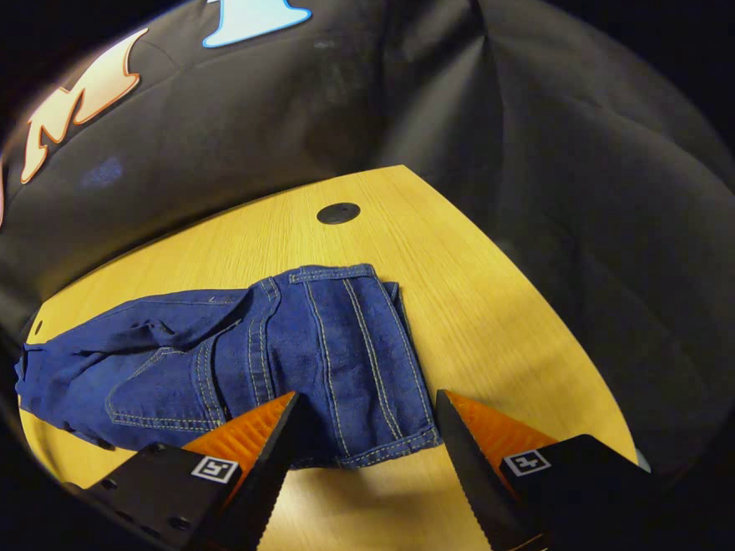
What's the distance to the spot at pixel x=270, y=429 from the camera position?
94 mm
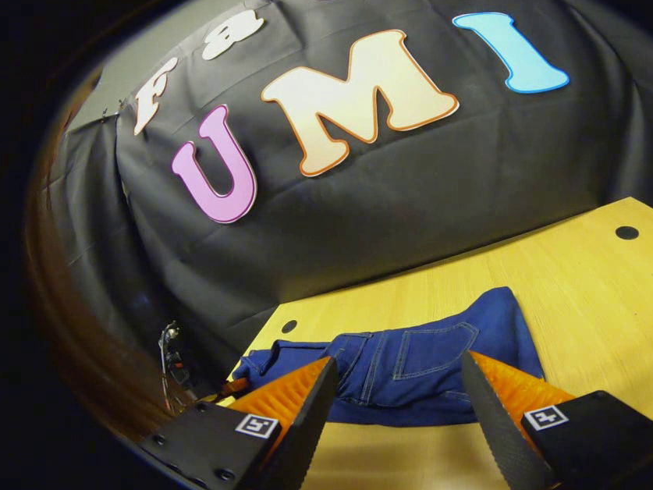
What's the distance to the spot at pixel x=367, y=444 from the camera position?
238 mm
